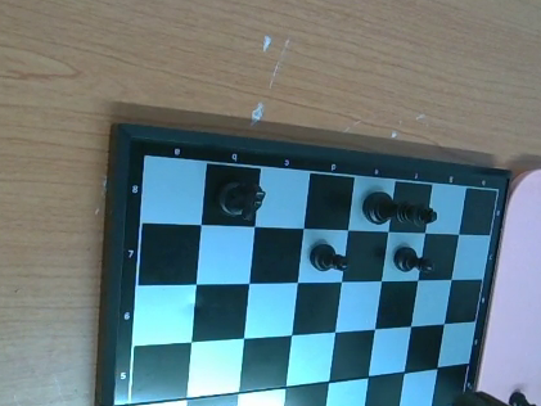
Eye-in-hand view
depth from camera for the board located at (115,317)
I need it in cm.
23.9
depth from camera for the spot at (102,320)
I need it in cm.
24.6
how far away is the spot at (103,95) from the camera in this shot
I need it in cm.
24.2
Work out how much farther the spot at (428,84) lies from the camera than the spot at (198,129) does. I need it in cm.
7.9
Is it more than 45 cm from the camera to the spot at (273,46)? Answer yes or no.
No
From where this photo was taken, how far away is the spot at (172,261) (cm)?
25.1
